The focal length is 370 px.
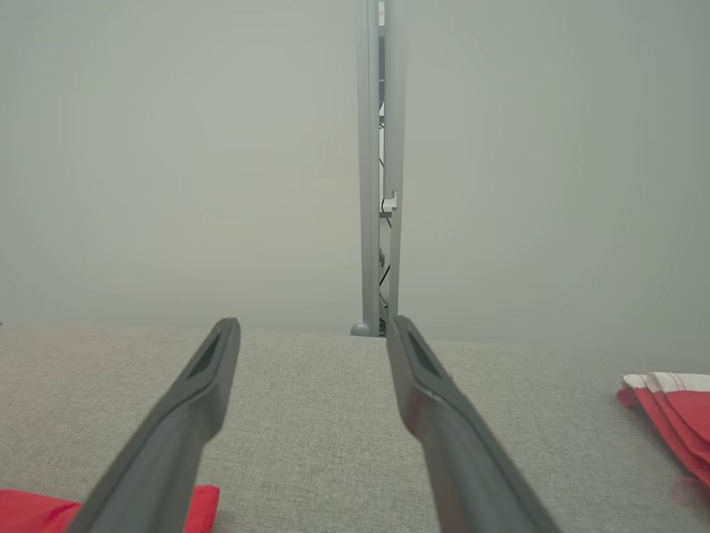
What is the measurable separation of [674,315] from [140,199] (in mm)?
1000

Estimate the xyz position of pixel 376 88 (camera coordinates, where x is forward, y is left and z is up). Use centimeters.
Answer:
(63.0, -3.3, 29.2)

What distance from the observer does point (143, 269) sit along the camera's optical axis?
0.730 m

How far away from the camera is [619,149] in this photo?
2.022 ft

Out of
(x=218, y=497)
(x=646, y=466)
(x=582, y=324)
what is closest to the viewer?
(x=218, y=497)

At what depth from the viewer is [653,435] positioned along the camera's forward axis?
28.9cm

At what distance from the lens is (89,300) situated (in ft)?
2.497

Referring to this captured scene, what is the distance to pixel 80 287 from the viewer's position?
2.467 ft

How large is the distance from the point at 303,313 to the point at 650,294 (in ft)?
2.011

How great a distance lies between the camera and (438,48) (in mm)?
603

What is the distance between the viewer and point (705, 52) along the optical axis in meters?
0.567

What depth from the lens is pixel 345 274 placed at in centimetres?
70.7

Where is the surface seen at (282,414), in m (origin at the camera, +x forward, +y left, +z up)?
(0.298, 0.062, -0.127)

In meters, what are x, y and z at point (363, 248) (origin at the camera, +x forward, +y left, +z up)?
(0.694, -0.014, 0.033)

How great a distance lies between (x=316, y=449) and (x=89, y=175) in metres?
0.726

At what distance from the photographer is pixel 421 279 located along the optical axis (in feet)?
2.330

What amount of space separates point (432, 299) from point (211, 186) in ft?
1.550

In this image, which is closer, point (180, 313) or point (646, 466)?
point (646, 466)

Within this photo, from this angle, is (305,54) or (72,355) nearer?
(72,355)

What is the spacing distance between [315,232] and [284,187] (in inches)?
3.93

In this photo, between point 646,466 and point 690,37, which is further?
point 690,37

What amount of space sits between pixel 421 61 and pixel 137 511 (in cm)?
67.9

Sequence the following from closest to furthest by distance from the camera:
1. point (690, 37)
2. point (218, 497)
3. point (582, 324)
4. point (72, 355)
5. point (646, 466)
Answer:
point (218, 497), point (646, 466), point (72, 355), point (690, 37), point (582, 324)
